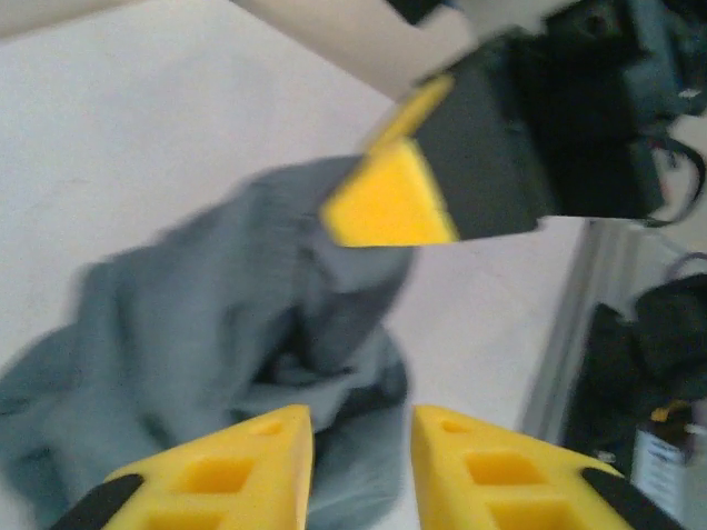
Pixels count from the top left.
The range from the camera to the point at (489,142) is 5.3 in.
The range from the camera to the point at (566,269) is 21.3 in.
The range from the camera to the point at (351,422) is 10.4 in.
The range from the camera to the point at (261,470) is 2.6 in.
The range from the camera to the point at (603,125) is 5.2 in.
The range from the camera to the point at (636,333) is 15.4 in.
